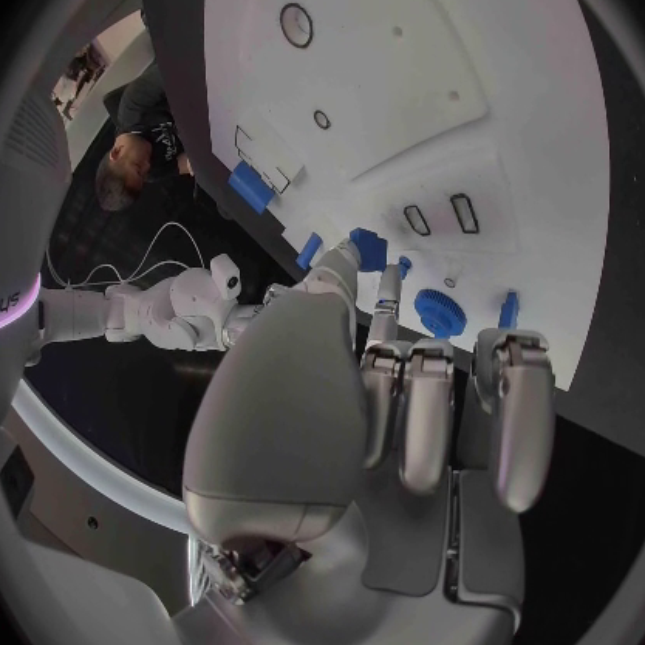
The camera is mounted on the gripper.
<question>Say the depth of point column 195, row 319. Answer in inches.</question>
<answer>About 11.0 in</answer>
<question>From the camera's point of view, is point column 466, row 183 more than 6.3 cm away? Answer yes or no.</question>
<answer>Yes</answer>
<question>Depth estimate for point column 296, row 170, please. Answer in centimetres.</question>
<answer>About 17.6 cm</answer>
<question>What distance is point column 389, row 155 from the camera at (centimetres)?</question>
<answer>About 10.4 cm</answer>
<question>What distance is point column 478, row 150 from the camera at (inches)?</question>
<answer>About 2.8 in</answer>
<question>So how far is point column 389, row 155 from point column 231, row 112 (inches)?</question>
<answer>About 7.2 in</answer>
